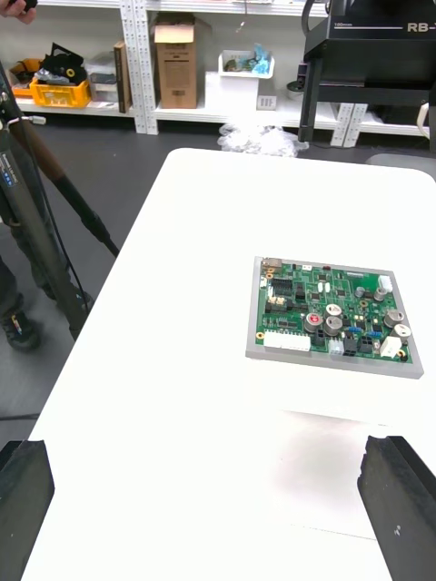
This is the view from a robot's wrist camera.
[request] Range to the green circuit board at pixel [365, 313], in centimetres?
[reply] around 44.6 centimetres
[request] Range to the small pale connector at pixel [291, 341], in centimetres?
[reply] around 40.8 centimetres
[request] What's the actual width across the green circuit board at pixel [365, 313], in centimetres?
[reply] around 17.1 centimetres
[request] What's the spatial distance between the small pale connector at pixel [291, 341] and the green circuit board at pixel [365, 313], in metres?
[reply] around 0.112 metres
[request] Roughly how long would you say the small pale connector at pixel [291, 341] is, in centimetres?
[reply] around 5.1 centimetres
